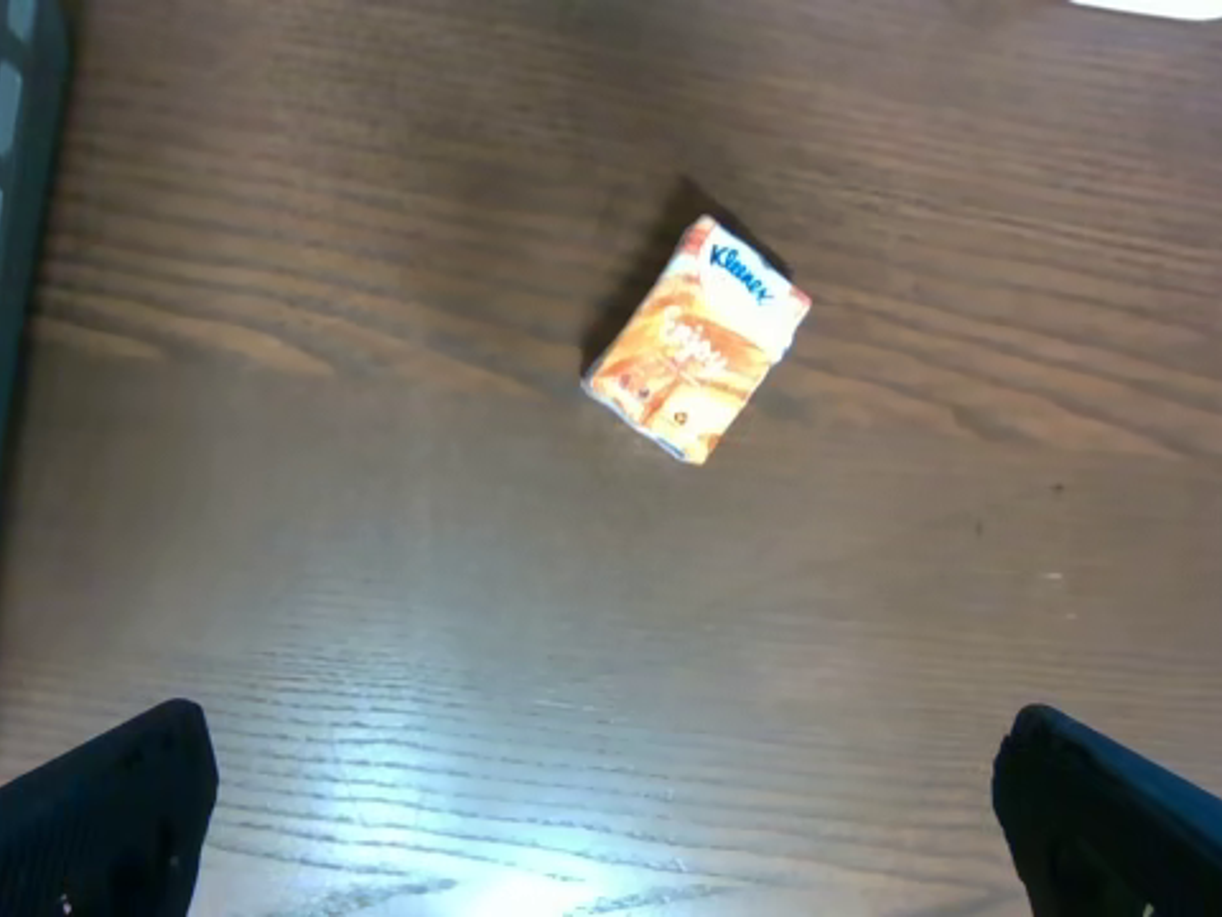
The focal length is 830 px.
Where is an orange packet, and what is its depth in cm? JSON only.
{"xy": [698, 347], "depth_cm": 29.0}
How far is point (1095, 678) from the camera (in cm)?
34.0
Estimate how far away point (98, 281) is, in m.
0.29
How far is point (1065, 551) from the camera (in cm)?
34.0
